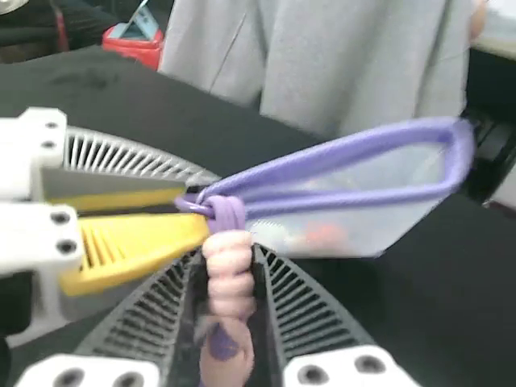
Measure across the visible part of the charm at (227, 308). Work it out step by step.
Real span ≈ 1.5 cm
Endpoints: (209, 308), (254, 308)
Apparent span = 254 - 209 = 45 px
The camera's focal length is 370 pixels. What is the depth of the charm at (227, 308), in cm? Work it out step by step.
Depth = focal length × real span / apparent span = 370 × 1.5 / 45 = 12.3 cm
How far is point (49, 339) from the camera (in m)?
0.243
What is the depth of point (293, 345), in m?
0.084
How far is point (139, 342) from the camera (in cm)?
8.3
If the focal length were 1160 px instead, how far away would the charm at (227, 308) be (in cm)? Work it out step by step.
Depth = focal length × real span / apparent span = 1160 × 1.5 / 45 = 38.7 cm
